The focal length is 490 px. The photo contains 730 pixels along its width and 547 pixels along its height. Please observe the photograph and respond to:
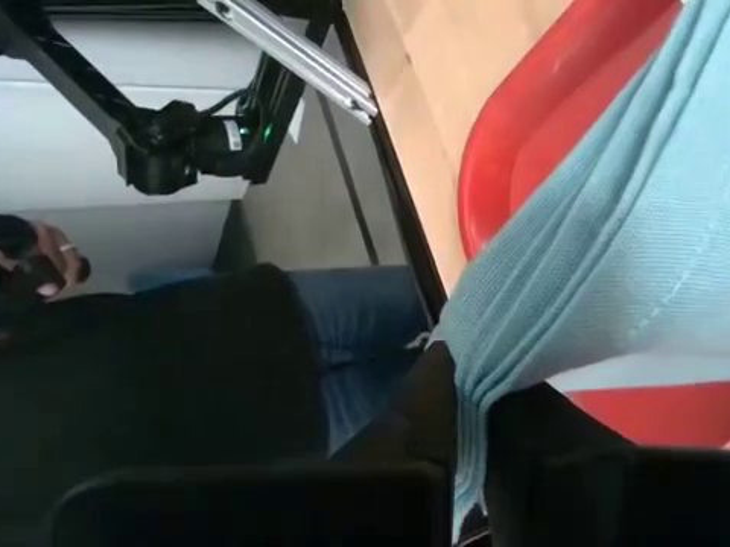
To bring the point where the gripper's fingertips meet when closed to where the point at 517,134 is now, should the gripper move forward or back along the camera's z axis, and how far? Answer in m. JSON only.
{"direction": "forward", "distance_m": 0.124}

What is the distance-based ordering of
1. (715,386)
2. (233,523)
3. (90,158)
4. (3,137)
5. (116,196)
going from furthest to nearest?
1. (116,196)
2. (90,158)
3. (3,137)
4. (715,386)
5. (233,523)

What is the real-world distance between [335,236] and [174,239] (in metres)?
1.950

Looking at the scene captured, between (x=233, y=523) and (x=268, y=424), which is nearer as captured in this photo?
(x=233, y=523)

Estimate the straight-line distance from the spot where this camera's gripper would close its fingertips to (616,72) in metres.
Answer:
0.154

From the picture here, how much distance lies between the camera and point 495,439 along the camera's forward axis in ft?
0.242

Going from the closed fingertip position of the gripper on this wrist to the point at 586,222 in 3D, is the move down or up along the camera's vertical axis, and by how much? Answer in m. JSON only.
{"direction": "up", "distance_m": 0.029}

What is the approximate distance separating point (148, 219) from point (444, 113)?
3496 millimetres

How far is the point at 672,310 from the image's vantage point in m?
0.094

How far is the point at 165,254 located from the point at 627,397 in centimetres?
402.6

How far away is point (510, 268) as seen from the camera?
3.54 inches

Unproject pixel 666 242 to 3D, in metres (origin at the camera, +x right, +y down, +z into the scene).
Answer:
(0.059, -0.006, 0.091)

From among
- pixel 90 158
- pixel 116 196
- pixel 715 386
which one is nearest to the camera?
pixel 715 386

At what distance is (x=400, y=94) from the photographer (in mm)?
346

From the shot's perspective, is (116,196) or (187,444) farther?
(116,196)

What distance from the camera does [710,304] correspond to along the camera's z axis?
0.318 ft

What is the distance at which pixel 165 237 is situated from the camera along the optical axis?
12.076 ft

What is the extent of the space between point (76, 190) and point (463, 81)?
320.9 centimetres

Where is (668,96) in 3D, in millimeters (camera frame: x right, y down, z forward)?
(59, -34, 90)

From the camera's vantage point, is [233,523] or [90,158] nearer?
[233,523]

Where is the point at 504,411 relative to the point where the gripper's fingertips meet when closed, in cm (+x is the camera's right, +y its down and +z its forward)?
(-0.1, 0.1, -3.7)

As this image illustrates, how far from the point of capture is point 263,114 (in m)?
0.540

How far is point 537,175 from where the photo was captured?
230mm

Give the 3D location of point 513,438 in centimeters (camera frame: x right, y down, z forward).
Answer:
(2.0, 2.3, 6.6)

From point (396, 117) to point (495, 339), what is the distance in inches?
11.63

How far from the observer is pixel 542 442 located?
0.060 metres

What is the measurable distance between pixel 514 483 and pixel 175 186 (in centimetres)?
55.1
